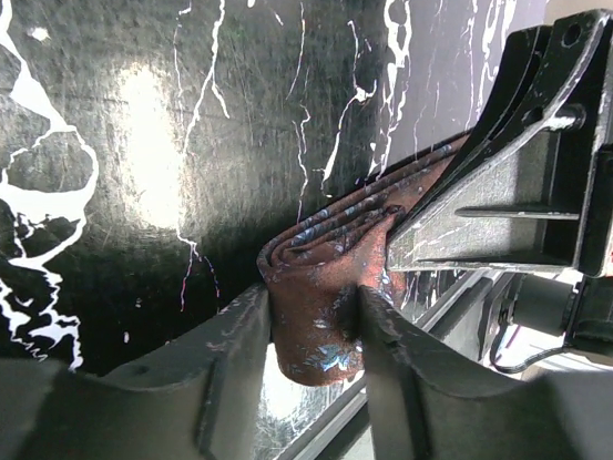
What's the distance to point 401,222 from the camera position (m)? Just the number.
0.179
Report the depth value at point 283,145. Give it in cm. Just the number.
14.7
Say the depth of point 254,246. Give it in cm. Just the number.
14.6
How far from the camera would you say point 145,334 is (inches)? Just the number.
4.7
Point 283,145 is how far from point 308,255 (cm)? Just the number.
3.8
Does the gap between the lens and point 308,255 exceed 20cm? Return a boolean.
false
